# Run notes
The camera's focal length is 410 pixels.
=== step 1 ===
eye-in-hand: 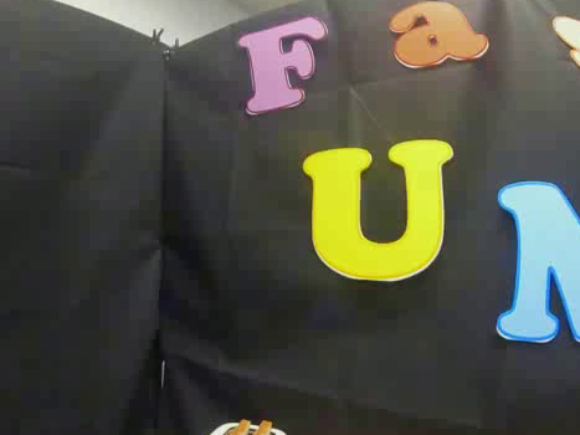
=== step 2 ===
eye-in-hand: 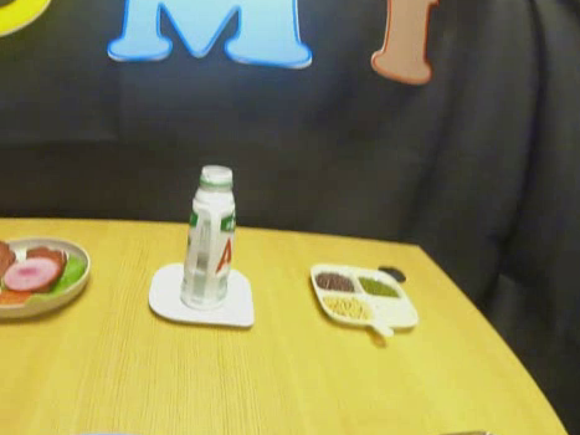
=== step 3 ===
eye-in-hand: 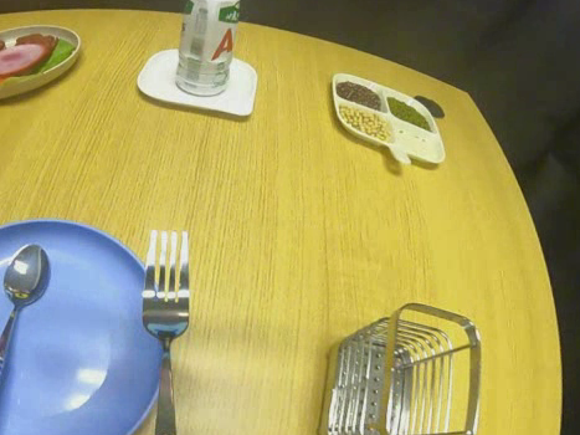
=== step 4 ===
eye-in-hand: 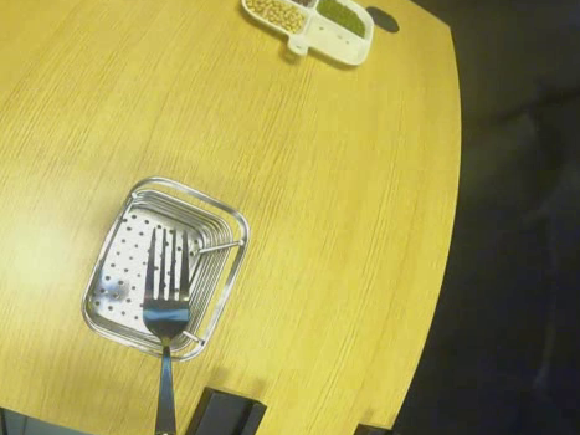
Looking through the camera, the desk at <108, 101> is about 12.5 in away.
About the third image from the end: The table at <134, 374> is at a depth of 14.0 in.
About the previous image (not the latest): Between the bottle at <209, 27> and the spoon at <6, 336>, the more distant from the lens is the bottle.
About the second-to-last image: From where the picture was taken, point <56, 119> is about 15.3 in away.
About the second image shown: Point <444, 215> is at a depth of 34.4 in.
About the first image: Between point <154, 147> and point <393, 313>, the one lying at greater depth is point <154, 147>.
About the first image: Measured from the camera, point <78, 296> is 30.4 in away.
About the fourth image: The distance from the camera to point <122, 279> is 11.1 in.
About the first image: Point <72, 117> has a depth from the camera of 32.0 in.
